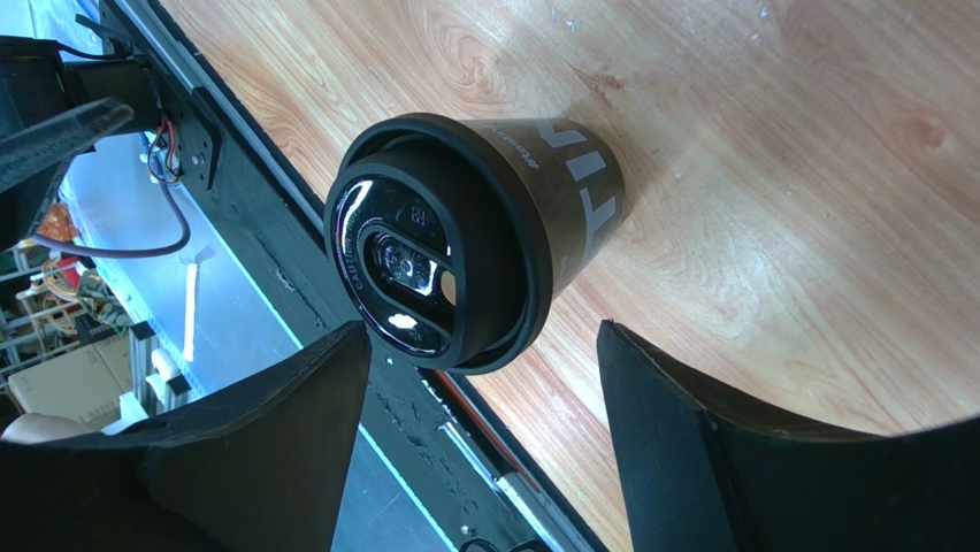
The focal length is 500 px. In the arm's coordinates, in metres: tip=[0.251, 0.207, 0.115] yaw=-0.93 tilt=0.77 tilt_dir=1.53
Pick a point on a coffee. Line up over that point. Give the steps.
Coffee: pixel (460, 265)
Where the gripper would land: (481, 331)
Error right in the picture ≈ -0.001 m
Error up in the picture ≈ 0.024 m
Picture right, in the arm's axes = (cos(yaw), sin(yaw)) = (cos(-0.93), sin(-0.93)) = (0.598, -0.802)
Picture up, in the arm's axes = (-sin(yaw), cos(yaw)) = (0.802, 0.598)
Move = error right × picture right + error up × picture up = -0.001 × (0.598, -0.802) + 0.024 × (0.802, 0.598) = (0.019, 0.015) m
Target = tip + move = (0.251, 0.207) + (0.019, 0.015) = (0.270, 0.222) m
Distance to move = √(0.019² + 0.015²) = 0.024 m
Lined up already (within 0.02 m)? 0.024 ≥ 0.02, so no
